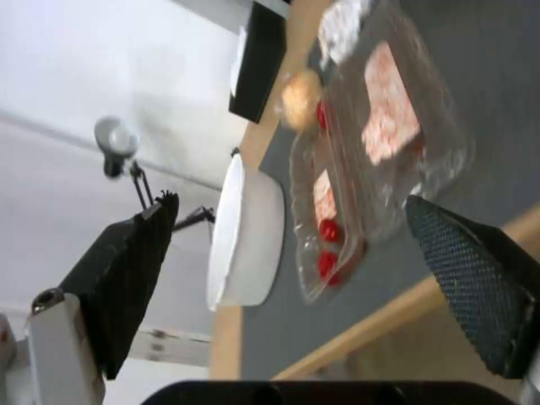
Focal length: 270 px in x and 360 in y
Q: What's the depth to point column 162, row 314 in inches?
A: 44.2 in
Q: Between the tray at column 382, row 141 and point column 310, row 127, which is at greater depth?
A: point column 310, row 127
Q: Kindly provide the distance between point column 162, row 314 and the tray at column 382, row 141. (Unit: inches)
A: 42.7 in
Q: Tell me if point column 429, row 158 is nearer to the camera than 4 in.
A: no
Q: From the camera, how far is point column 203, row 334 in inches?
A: 45.4 in
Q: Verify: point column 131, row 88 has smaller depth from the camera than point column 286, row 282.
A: no
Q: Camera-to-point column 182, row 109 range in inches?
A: 38.0 in
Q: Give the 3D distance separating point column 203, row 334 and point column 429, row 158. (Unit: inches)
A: 43.8 in
